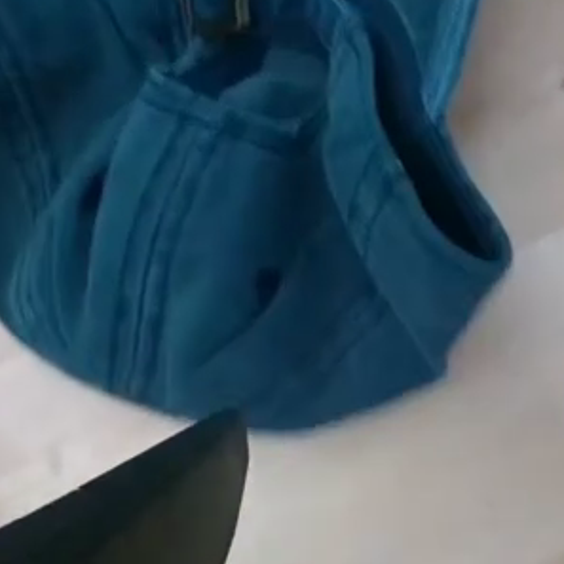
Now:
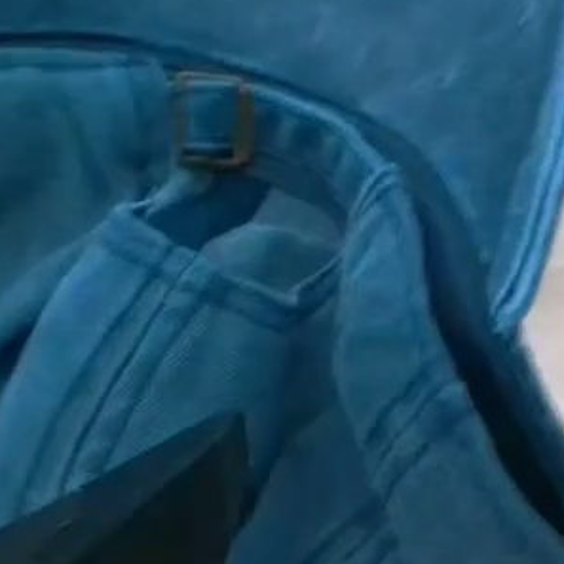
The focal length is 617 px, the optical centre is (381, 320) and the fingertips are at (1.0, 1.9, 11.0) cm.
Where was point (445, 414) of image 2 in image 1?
[387, 181]
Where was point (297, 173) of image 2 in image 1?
[290, 26]
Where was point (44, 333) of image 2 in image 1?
[115, 171]
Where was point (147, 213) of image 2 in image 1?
[176, 73]
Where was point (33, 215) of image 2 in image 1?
[92, 85]
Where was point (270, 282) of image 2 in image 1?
[275, 116]
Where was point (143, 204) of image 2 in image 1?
[171, 66]
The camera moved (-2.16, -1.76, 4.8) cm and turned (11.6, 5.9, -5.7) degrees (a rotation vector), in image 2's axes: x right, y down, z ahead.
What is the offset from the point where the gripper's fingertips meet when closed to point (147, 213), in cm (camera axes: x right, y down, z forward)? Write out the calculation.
In image 1: (176, 73)
Lens distortion: small, but the shift is too small to rely on once the turn is undone
Depth ≈ 15.4 cm
Right of the camera = (x − centre x) × depth / focal length = (147 − 381) × 15.4 / 617 = -5.8 cm
Down from the camera = (y − centre y) × depth / focal length = (213 − 320) × 15.4 / 617 = -2.7 cm
Offset = (right, down, depth) − fingertips = (-5.8, -2.7, 15.4) − (1.0, 1.9, 11.0) = (-6.8, -4.6, 4.4) cm
Between the fingers? no
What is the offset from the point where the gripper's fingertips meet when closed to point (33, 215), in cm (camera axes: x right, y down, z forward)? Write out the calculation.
In image 1: (92, 85)
Lens distortion: small, but the shift is too small to rely on once the turn is undone
Depth ≈ 16.2 cm
Right of the camera = (x − centre x) × depth / focal length = (33 − 381) × 16.2 / 617 = -9.1 cm
Down from the camera = (y − centre y) × depth / focal length = (215 − 320) × 16.2 / 617 = -2.8 cm
Offset = (right, down, depth) − fingertips = (-9.1, -2.8, 16.2) − (1.0, 1.9, 11.0) = (-10.1, -4.7, 5.2) cm
Between the fingers? no
